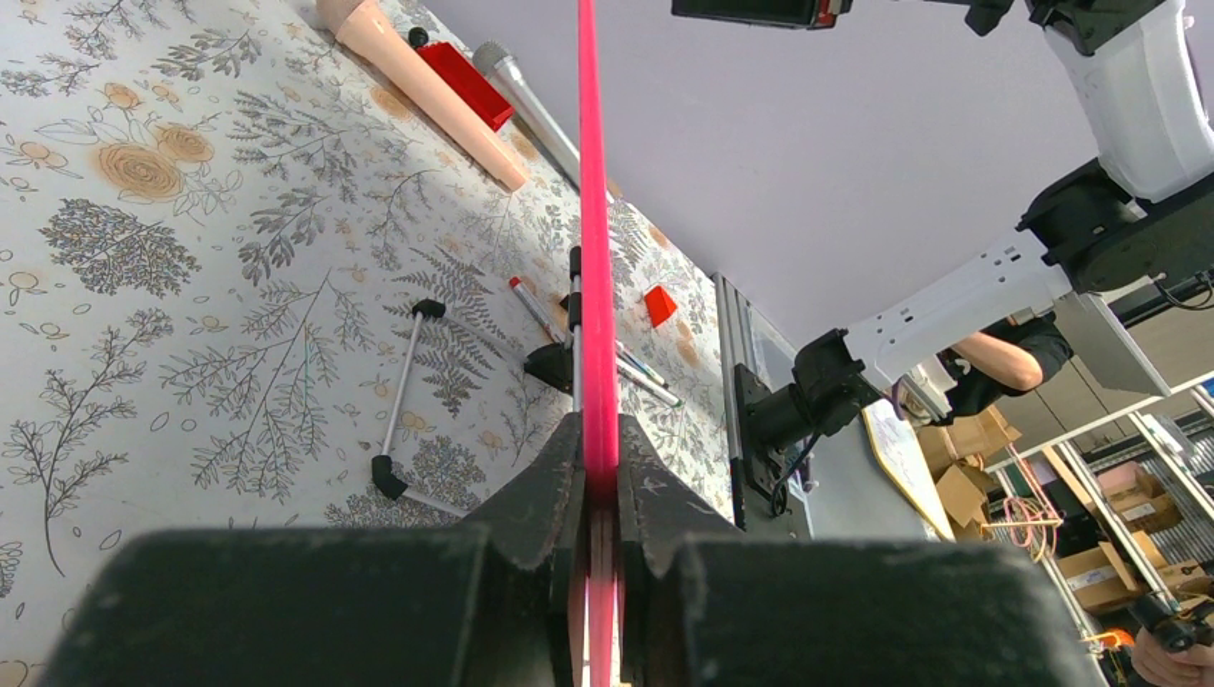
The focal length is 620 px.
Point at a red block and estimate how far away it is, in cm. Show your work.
Pixel: (444, 57)
Opposite edges: (430, 44), (505, 120)
Apparent span = √((505 - 430)² + (120 - 44)²) = 107 px
Physical span ≈ 10.2 cm
Depth = focal length × physical span / apparent span = 620 × 10.2 / 107 = 59.1 cm
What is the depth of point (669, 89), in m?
0.799
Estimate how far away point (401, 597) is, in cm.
3.2
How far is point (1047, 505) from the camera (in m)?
3.509
